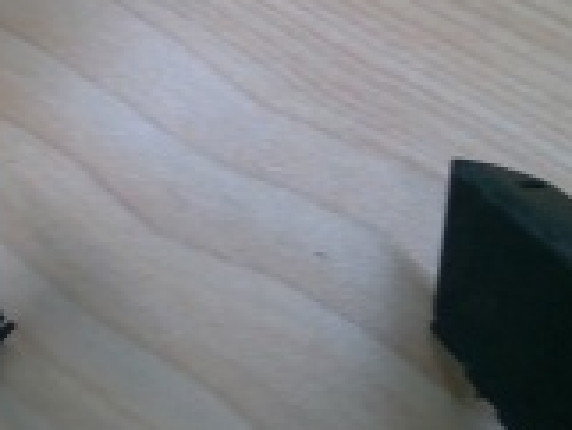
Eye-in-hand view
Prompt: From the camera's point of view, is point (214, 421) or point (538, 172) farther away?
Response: Point (538, 172).

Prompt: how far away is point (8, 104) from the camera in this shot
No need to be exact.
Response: 119 mm.

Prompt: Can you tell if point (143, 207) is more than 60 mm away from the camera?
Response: Yep.

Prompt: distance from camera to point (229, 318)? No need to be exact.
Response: 110 mm.

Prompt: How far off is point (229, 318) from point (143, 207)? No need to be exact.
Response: 21 mm.

